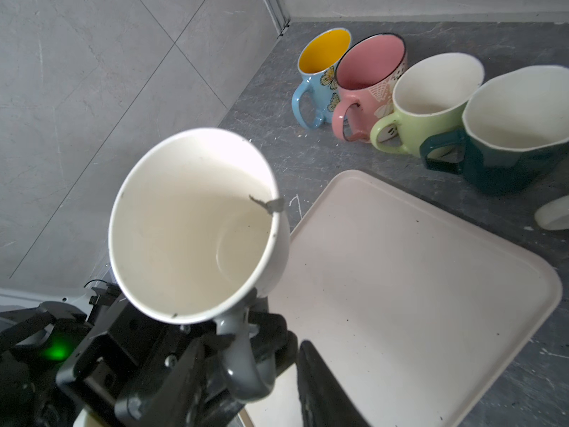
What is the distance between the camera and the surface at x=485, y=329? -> Depth: 28.6 centimetres.
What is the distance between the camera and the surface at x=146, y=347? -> Depth: 13.1 centimetres.
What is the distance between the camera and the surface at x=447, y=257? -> Depth: 32.3 centimetres.
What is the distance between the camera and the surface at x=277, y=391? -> Depth: 33.9 centimetres.
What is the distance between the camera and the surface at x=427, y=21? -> Depth: 47.1 centimetres.
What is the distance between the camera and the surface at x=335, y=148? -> Depth: 45.4 centimetres.
